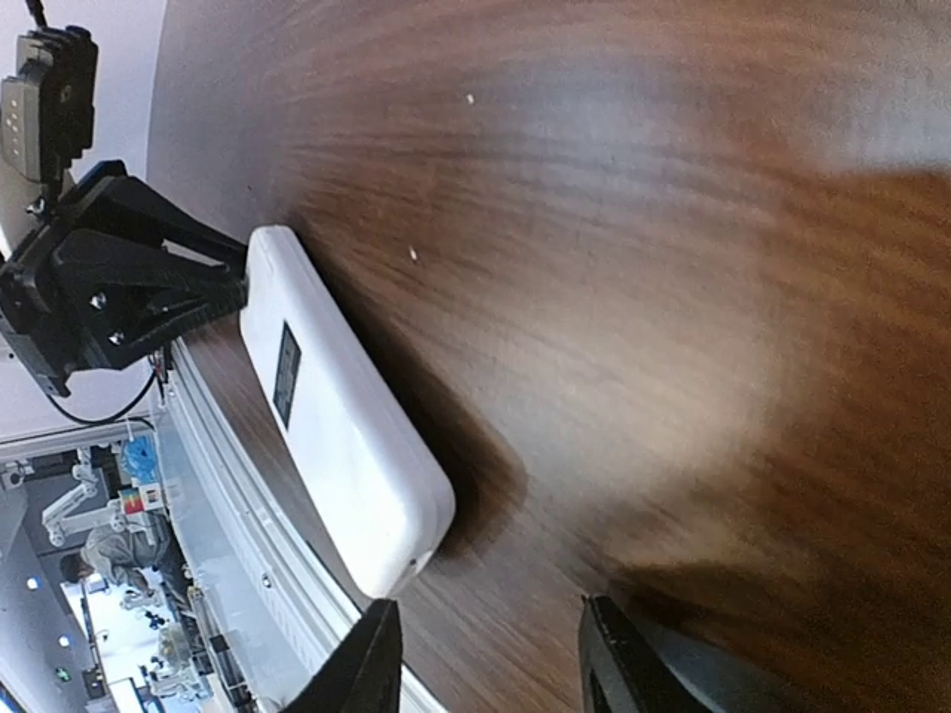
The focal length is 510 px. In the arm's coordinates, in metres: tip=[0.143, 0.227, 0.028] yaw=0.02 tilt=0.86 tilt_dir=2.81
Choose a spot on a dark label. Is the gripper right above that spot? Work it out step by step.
Dark label: at (286, 385)
Where the gripper would land: (559, 581)
Gap right in the image ≈ -0.096 m
Gap up in the image ≈ 0.036 m
Image right, in the arm's axes = (cos(yaw), sin(yaw)) = (cos(0.02), sin(0.02)) = (1.000, 0.020)
Image up, in the arm's axes = (-sin(yaw), cos(yaw)) = (-0.020, 1.000)
Move = gap right * image right + gap up * image up = -0.096 * (1.000, 0.020) + 0.036 * (-0.020, 1.000) = (-0.097, 0.034) m
Goal = tip + move = (0.143, 0.227) + (-0.097, 0.034) = (0.046, 0.261) m
Distance to move = sqrt((-0.097)^2 + 0.034^2) = 0.103 m
Lined up (within 0.02 m)? 0.103 >= 0.02, so no
